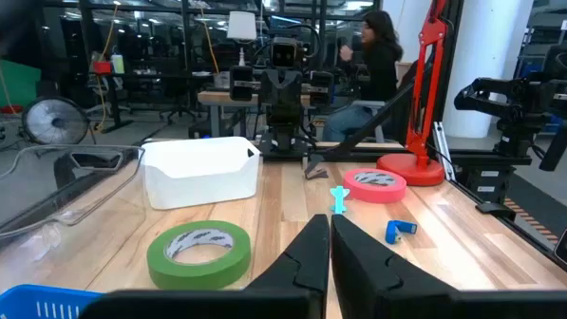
Trimming one side off the image so that the green tape roll is cut out, which side goes, the left or right?

left

Should someone behind the camera, looking the same way, grab the green tape roll with their right or left hand to avoid reaching across their body?

left

